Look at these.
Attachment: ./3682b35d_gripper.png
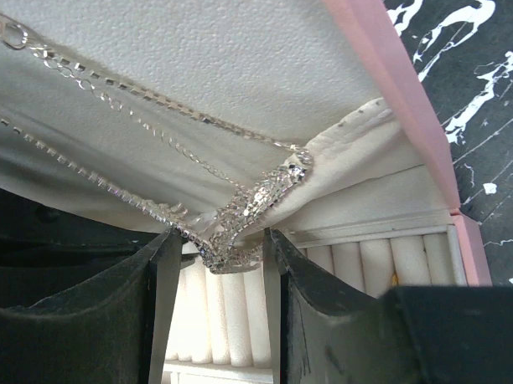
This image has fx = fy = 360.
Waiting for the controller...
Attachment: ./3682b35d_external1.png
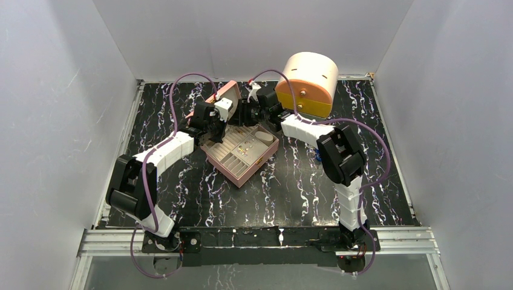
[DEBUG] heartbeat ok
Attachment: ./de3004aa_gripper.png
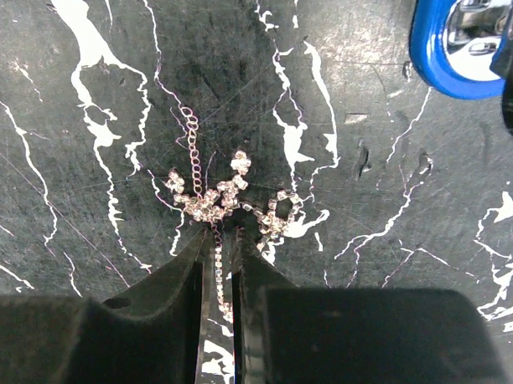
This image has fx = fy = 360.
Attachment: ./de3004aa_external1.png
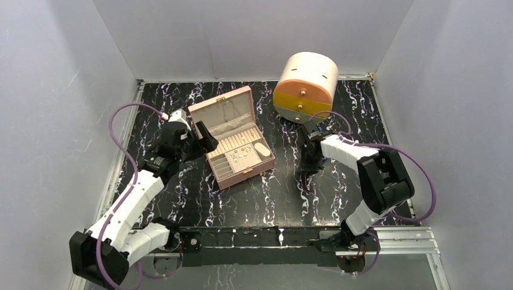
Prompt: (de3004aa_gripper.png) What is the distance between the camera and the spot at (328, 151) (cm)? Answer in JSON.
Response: {"value_cm": 12.6}

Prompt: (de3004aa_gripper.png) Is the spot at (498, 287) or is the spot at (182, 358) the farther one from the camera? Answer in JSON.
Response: {"value": "spot at (498, 287)"}

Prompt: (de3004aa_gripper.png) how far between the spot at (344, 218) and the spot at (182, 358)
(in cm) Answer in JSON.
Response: {"value_cm": 8.3}

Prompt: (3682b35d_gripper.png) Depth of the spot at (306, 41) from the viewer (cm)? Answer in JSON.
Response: {"value_cm": 9.0}

